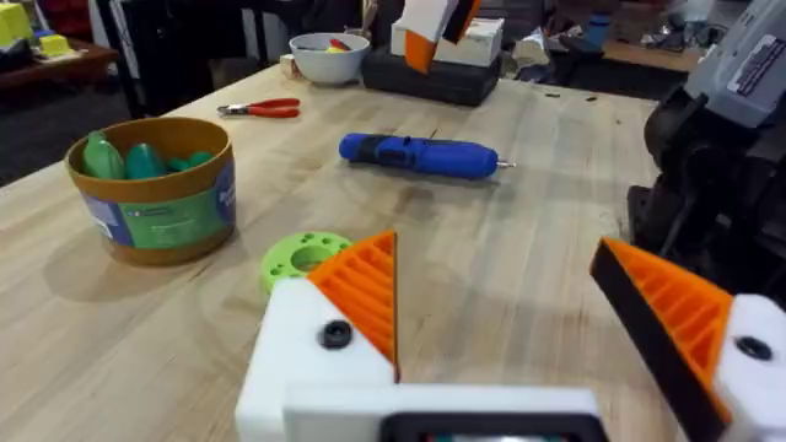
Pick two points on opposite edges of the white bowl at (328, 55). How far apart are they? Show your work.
Physical span ≈ 12.4 cm
Opposite edges: (294, 58), (361, 58)
Apparent span = 361 - 294 = 67 px
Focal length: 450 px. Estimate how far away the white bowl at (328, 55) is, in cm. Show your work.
Depth = focal length × physical span / apparent span = 450 × 12.4 / 67 = 83.3 cm
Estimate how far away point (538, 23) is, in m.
1.838
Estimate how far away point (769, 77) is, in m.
0.331
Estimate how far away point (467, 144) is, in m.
0.564
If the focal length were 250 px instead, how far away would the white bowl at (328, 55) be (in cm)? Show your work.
Depth = focal length × physical span / apparent span = 250 × 12.4 / 67 = 46.3 cm
